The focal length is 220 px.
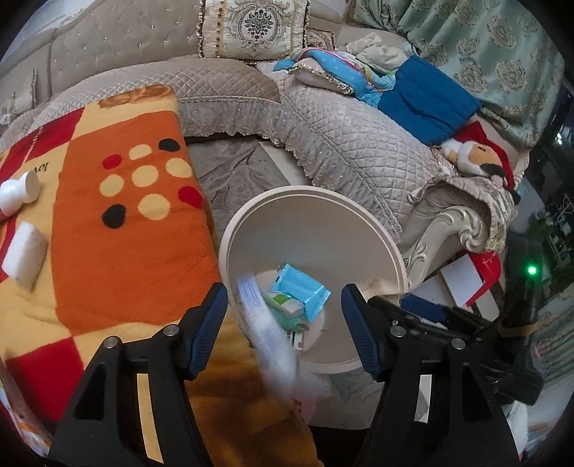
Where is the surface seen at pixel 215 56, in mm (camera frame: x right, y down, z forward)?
(-406, -1057, 949)

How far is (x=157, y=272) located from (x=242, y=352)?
0.087 meters

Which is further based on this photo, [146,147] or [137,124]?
[137,124]

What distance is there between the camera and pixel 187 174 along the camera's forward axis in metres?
0.218

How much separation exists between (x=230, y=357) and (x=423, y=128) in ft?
3.271

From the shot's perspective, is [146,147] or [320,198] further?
[320,198]

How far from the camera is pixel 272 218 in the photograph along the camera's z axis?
0.346 m

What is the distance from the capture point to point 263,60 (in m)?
1.095

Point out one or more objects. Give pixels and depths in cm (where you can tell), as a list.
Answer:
- cream trash bin (359,212): 34.5 cm
- quilted grey sofa (340,132): 70.3 cm
- blue packet (299,290): 45.0 cm
- white bottle (18,191)
- white block (23,255)
- white medicine box (267,330)

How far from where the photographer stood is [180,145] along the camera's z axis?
24.4 cm

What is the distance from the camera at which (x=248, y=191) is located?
36.13 inches

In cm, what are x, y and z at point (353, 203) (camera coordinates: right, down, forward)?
(11.3, -5.1, 34.5)

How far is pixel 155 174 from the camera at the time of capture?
202mm

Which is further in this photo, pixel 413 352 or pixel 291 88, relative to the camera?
pixel 291 88

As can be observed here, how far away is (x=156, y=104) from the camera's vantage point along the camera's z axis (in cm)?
29.7

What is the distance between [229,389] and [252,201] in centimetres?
23.0

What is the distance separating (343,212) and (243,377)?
295 mm

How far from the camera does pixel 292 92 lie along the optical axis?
905 mm
